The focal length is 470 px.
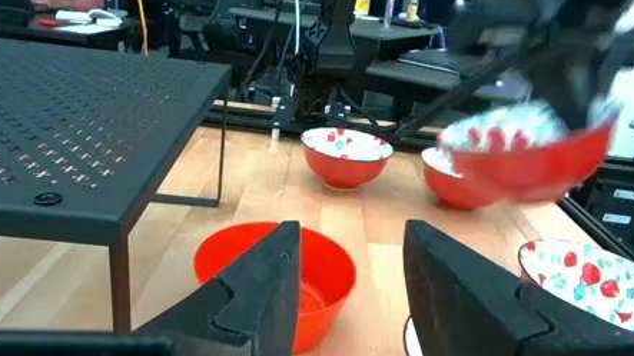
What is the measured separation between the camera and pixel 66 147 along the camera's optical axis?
0.214 meters

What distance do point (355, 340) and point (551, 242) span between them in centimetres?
18.1

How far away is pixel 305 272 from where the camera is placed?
378 mm

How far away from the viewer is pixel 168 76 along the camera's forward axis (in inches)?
15.01

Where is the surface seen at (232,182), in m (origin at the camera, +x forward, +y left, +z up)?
(0.571, 0.105, -0.005)

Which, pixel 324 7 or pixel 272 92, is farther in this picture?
pixel 272 92

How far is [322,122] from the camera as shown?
0.764m

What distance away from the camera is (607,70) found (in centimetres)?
32.9

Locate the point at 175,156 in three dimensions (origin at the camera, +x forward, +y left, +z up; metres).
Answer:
(0.236, 0.073, 0.011)

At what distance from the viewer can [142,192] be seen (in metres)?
0.184

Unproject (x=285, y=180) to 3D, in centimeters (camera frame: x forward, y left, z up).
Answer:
(59.6, 4.1, -0.3)

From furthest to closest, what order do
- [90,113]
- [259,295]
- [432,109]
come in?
1. [432,109]
2. [90,113]
3. [259,295]

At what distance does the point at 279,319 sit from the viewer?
0.256 ft

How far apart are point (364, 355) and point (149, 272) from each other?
189 mm

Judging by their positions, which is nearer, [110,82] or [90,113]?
[90,113]

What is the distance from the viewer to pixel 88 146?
0.219m

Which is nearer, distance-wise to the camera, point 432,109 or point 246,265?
point 246,265

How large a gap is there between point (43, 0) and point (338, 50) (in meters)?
2.071

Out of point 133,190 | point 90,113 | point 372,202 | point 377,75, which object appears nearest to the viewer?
point 133,190

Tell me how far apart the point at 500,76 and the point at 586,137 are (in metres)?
0.439

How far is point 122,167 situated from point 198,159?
1.408 feet

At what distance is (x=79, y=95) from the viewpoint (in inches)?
11.62

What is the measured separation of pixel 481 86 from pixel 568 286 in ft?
1.412
